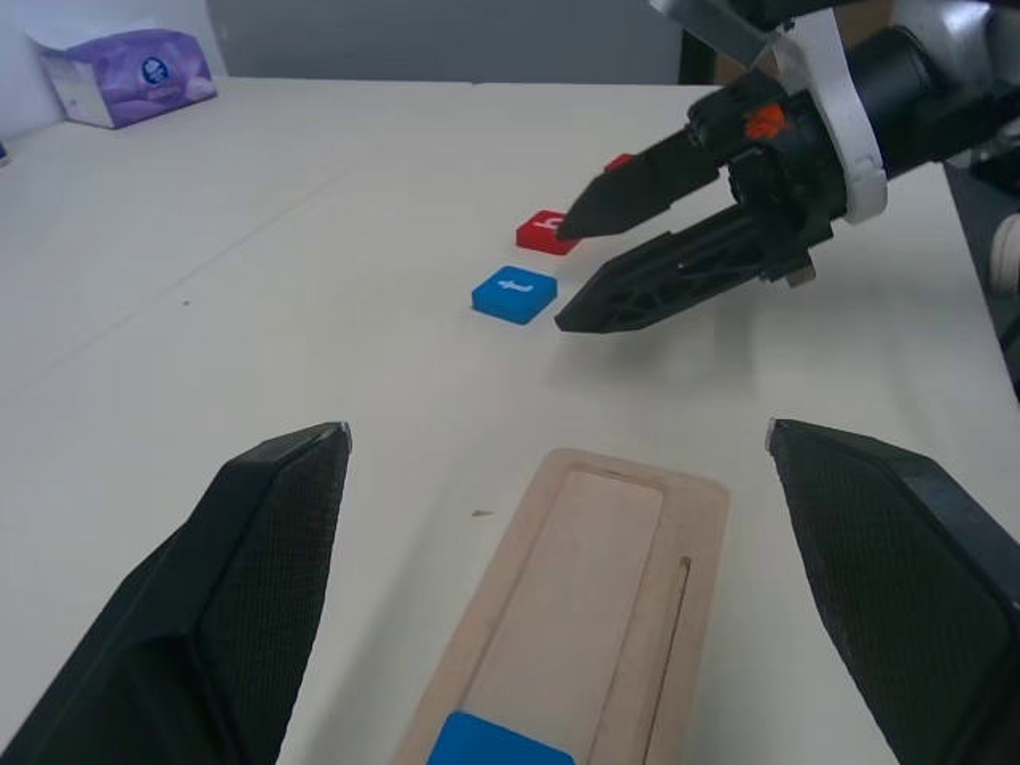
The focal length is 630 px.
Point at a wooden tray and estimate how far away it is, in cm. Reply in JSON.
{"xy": [576, 646], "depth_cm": 16.0}
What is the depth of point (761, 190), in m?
0.20
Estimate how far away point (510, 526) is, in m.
0.19
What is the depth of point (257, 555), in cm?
6.8
